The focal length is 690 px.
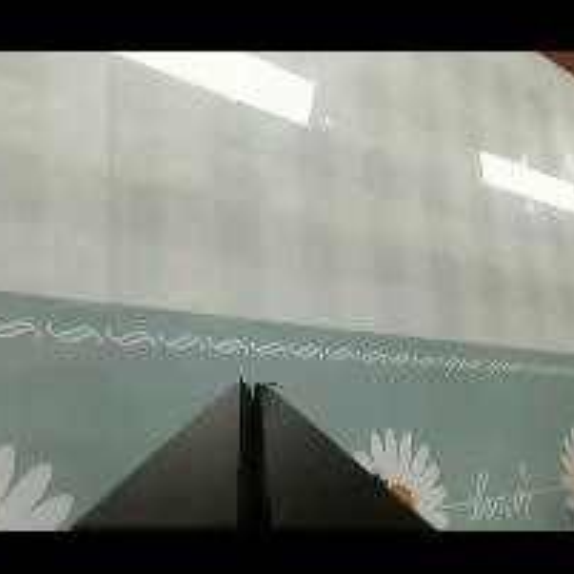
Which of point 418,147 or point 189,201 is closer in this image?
point 189,201

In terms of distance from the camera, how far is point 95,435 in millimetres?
354

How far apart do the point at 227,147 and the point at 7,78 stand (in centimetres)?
14.9

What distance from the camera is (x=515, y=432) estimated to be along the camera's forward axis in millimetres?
627

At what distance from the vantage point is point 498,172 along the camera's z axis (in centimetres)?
71.6

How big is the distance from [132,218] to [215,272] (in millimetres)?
64

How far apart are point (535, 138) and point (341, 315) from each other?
42.0 centimetres

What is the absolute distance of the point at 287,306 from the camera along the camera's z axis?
47.1 centimetres

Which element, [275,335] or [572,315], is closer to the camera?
[275,335]

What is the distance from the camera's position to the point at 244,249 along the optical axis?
456mm

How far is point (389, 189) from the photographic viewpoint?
1.907 ft

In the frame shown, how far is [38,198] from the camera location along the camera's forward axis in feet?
1.190

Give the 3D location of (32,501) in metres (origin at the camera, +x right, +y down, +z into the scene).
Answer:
(-0.123, 0.104, 0.325)

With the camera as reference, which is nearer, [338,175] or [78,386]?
[78,386]

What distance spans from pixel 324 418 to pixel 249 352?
0.075m

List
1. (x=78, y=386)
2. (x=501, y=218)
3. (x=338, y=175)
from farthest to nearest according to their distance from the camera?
(x=501, y=218) > (x=338, y=175) > (x=78, y=386)

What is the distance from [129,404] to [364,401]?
0.192 metres

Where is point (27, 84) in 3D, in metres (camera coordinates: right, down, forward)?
(-0.142, -0.111, 0.373)

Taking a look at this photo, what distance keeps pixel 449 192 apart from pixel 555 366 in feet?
0.711

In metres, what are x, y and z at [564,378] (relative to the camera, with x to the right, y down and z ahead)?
(0.284, 0.094, 0.713)

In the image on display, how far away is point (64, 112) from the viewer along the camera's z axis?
1.262ft

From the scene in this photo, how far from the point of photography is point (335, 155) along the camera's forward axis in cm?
54.3

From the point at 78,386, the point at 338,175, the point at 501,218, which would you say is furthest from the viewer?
the point at 501,218
